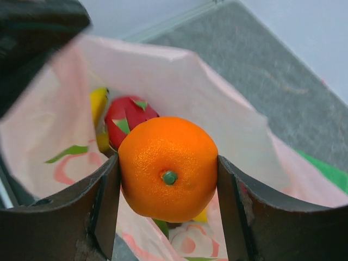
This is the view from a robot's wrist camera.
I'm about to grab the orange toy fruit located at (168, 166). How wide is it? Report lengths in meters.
0.056
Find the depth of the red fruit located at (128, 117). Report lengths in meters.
0.335
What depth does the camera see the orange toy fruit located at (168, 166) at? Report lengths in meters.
0.117
